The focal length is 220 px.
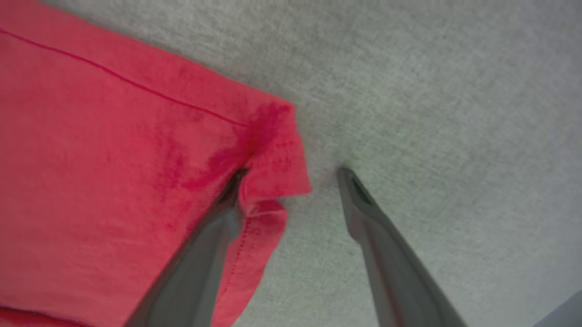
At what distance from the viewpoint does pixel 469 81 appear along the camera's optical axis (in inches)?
3.48

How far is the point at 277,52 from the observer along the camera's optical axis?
0.085m

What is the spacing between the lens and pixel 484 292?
0.135 meters

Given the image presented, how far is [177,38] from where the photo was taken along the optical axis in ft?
0.271

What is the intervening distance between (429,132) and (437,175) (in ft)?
0.074

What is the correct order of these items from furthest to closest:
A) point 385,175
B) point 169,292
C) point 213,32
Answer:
point 385,175 > point 213,32 > point 169,292

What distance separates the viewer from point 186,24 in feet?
0.266

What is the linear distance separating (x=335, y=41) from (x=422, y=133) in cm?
5.5

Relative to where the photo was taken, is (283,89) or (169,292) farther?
(283,89)

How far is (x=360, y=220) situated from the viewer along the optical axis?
0.078 meters

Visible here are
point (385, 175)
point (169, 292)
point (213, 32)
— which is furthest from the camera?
point (385, 175)

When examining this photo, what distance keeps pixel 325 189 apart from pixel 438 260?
8.3cm

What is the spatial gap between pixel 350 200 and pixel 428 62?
0.063 meters

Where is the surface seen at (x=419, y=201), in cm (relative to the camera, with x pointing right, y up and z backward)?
(6.5, -2.0, -11.0)

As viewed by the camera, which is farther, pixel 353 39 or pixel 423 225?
pixel 423 225

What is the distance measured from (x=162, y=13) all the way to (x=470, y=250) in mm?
186

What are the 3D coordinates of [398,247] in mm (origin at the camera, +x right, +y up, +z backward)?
(33, -26, -66)

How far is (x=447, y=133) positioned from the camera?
3.83 inches

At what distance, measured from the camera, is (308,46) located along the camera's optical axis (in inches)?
3.32

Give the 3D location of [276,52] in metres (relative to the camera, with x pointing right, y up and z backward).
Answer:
(-0.005, 0.042, -0.085)

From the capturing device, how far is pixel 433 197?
0.360 feet

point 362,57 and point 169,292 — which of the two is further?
point 362,57

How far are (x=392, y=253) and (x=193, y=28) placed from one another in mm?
102
